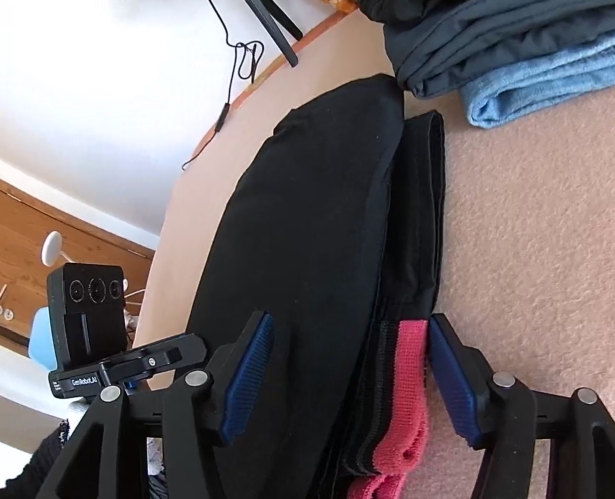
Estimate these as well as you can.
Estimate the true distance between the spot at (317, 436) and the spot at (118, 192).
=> around 57.9 in
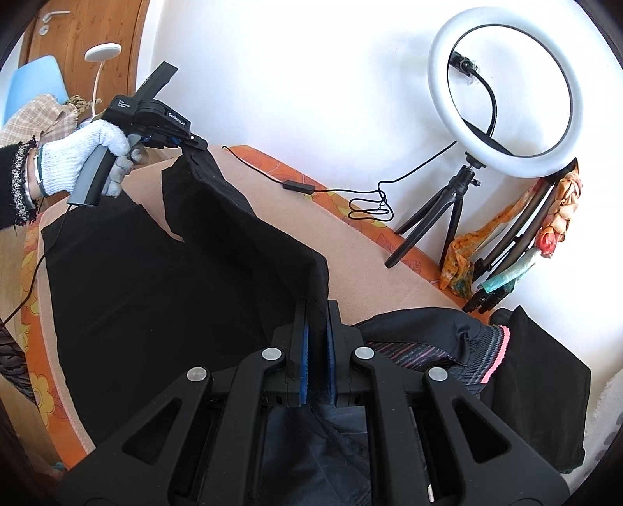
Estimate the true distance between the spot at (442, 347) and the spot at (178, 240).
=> around 12.6 in
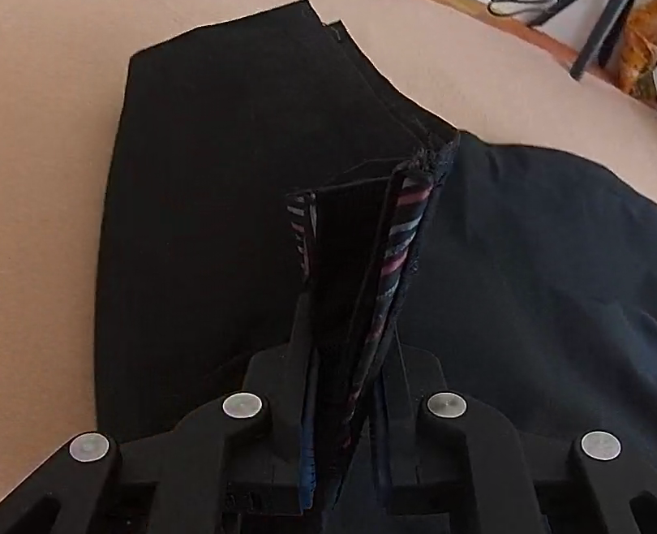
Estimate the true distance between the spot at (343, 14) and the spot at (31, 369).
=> around 13.1 in
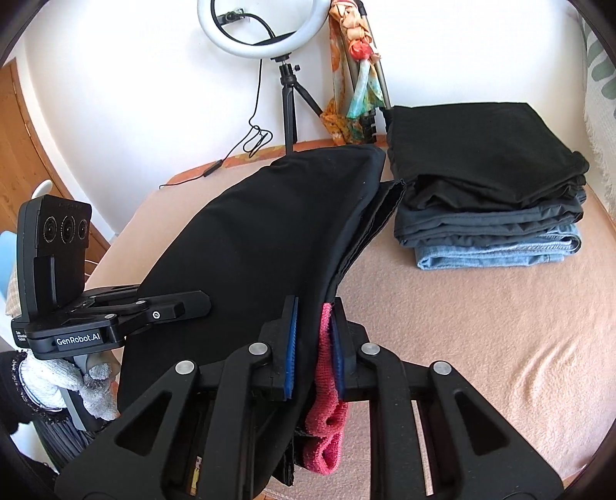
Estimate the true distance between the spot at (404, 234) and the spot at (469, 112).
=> around 8.9 in
